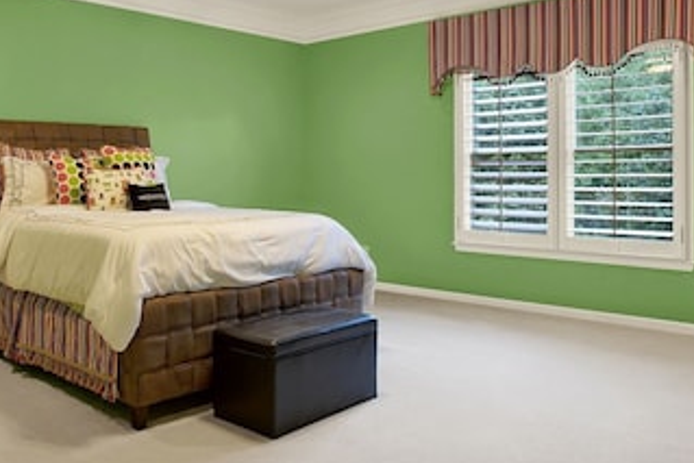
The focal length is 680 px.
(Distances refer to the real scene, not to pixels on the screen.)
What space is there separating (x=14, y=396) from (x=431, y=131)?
4.07 meters

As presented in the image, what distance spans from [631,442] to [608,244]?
2.44m

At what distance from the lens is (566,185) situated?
541 cm

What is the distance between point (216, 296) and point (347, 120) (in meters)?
3.73

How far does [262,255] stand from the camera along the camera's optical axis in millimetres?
3413

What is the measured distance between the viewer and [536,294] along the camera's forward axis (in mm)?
5624

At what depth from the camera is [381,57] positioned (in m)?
6.28

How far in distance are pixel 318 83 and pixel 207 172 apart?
5.17ft

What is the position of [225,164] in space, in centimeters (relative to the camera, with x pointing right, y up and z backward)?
(-113, 62, -611)

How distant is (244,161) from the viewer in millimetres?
6293

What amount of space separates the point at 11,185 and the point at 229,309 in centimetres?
197

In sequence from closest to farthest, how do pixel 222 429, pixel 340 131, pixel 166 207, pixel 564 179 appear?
pixel 222 429 < pixel 166 207 < pixel 564 179 < pixel 340 131

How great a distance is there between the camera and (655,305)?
5.13 metres

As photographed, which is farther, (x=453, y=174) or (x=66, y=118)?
(x=453, y=174)

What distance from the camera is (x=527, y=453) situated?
2.87m

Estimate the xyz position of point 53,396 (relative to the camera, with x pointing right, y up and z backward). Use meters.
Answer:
(-1.43, -0.81, -3.19)

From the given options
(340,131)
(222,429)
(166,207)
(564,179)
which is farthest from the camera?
(340,131)

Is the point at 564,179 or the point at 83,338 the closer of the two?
the point at 83,338

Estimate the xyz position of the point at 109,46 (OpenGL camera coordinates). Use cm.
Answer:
(-187, 146, -505)

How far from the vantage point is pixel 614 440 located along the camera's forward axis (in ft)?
10.1

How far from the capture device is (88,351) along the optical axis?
3048 mm

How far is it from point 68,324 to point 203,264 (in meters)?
0.75

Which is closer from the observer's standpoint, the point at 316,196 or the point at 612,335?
the point at 612,335
